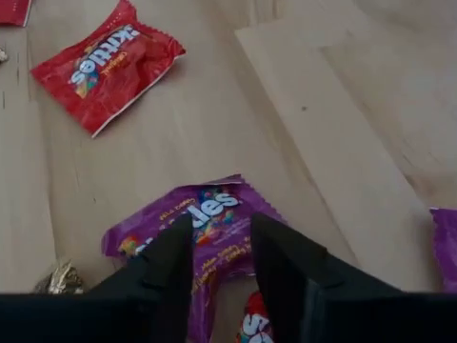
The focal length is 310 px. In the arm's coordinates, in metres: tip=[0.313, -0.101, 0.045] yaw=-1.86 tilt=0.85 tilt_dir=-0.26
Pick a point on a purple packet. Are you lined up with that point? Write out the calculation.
Purple packet: pixel (222, 201)
Going straight down, the gripper lands at: (215, 247)
Gap right in the picture ≈ 0.004 m
Gap up in the picture ≈ 0.024 m
Picture right, in the arm's axes = (cos(yaw), sin(yaw)) = (cos(-1.86), sin(-1.86)) = (-0.285, -0.958)
Picture up, in the arm's axes = (-sin(yaw), cos(yaw)) = (0.958, -0.285)
Move = gap right × picture right + gap up × picture up = 0.004 × (-0.285, -0.958) + 0.024 × (0.958, -0.285) = (0.022, -0.011) m
Target = tip + move = (0.313, -0.101) + (0.022, -0.011) = (0.335, -0.112) m
Distance to move = √(0.022² + (-0.011)²) = 0.025 m
Lined up (within 0.02 m)? 0.025 ≥ 0.02, so no
